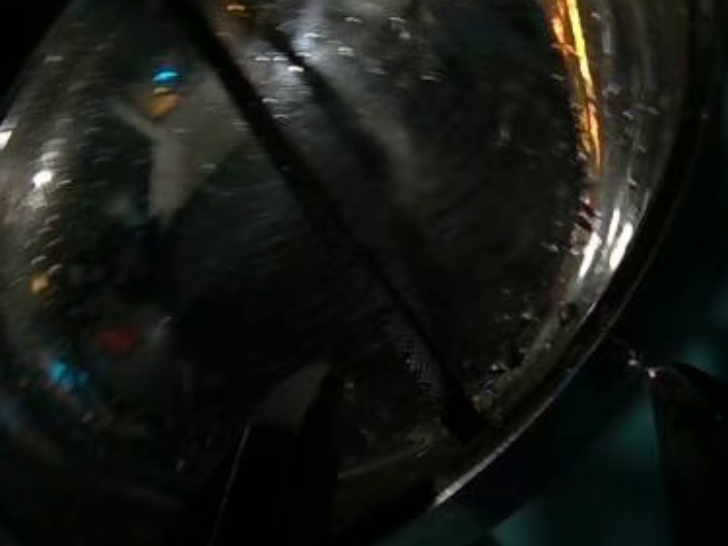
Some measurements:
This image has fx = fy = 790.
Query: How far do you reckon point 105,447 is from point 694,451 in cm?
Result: 12.4 centimeters
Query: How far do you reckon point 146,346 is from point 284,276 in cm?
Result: 3.6 centimeters
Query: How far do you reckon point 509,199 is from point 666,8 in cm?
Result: 4.6 centimeters
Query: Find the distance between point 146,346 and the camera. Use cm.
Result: 18.4 centimeters
